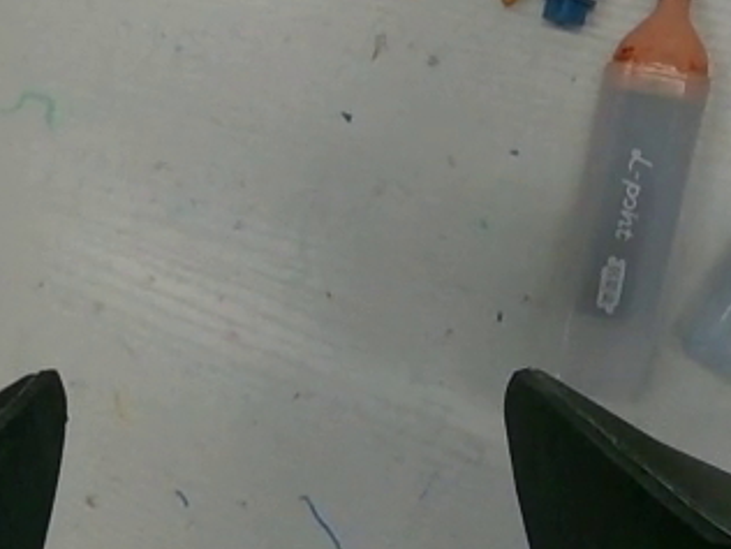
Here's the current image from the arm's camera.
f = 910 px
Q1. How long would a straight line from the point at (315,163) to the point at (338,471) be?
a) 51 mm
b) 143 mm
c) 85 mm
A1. c

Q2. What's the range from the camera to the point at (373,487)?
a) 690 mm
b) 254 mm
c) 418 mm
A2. b

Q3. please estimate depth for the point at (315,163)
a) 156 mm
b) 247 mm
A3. b

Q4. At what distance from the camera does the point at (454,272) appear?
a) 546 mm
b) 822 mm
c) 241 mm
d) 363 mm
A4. c

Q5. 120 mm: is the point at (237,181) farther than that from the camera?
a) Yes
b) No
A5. a

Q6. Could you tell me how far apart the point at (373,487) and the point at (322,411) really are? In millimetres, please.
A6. 25 mm

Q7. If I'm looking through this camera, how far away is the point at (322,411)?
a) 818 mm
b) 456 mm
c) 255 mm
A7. c

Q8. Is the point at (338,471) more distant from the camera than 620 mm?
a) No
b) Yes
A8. a

